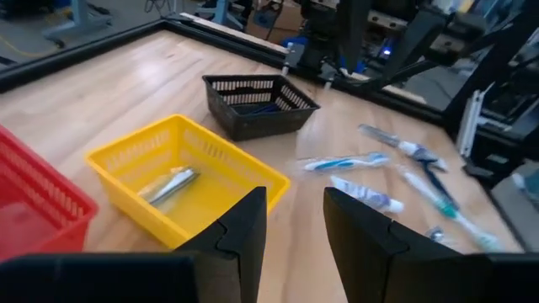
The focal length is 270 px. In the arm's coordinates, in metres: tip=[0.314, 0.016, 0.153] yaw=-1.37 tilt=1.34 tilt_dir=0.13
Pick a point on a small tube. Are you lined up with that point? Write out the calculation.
Small tube: at (376, 200)
Going straight down, the gripper lands: below the image
Gap right in the image ≈ 0.165 m
Gap up in the image ≈ 0.176 m
Image right, in the arm's axes = (cos(yaw), sin(yaw)) = (cos(-1.37), sin(-1.37)) = (0.199, -0.980)
Image up, in the arm's axes = (-sin(yaw), cos(yaw)) = (0.980, 0.199)
Move = gap right × image right + gap up × image up = 0.165 × (0.199, -0.980) + 0.176 × (0.980, 0.199) = (0.205, -0.127) m
New position = tip + move = (0.314, 0.016) + (0.205, -0.127) = (0.519, -0.111) m
Distance to move = √(0.205² + (-0.127)²) = 0.241 m
Lined up (within 0.02 m)? 0.241 ≥ 0.02, so no
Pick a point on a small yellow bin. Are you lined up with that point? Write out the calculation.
Small yellow bin: at (173, 143)
Going straight down, the gripper lands: below the image
Gap right in the image ≈ -0.094 m
Gap up in the image ≈ 0.185 m
Image right, in the arm's axes = (cos(yaw), sin(yaw)) = (cos(-1.37), sin(-1.37)) = (0.199, -0.980)
Image up, in the arm's axes = (-sin(yaw), cos(yaw)) = (0.980, 0.199)
Move = gap right × image right + gap up × image up = -0.094 × (0.199, -0.980) + 0.185 × (0.980, 0.199) = (0.163, 0.129) m
New position = tip + move = (0.314, 0.016) + (0.163, 0.129) = (0.477, 0.145) m
Distance to move = √(0.163² + 0.129²) = 0.208 m
Lined up (within 0.02 m)? 0.208 ≥ 0.02, so no
